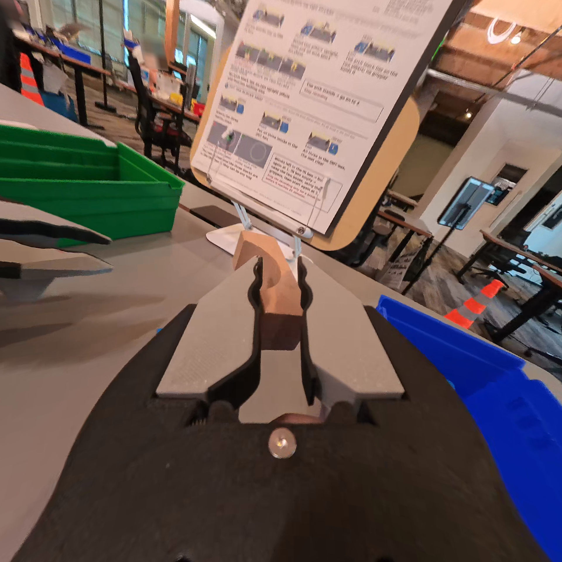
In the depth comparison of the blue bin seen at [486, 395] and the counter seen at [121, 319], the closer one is the counter.
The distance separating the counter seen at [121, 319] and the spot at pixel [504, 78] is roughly six thousand eight hundred twenty-five millimetres.
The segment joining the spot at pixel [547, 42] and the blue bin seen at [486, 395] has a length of six thousand one hundred six millimetres.
